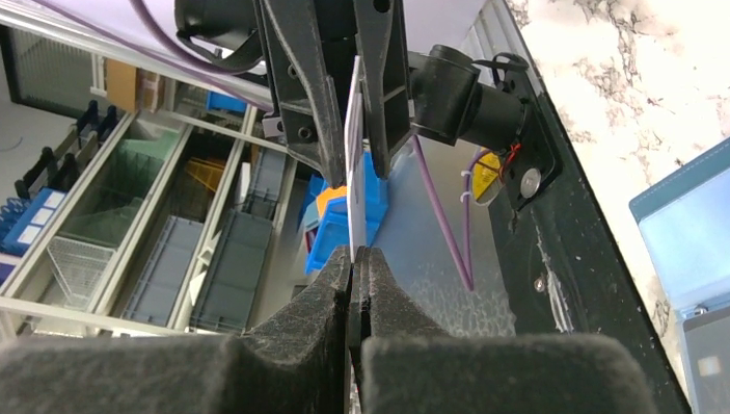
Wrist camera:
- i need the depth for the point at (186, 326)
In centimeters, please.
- Around 187.4 cm
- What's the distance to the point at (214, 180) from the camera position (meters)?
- Around 2.542 m
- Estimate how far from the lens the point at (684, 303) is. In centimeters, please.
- Around 24.5 cm
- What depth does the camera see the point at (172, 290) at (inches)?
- Around 78.3 in
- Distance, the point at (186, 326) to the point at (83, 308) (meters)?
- Around 0.440 m
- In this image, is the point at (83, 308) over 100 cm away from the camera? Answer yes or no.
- Yes
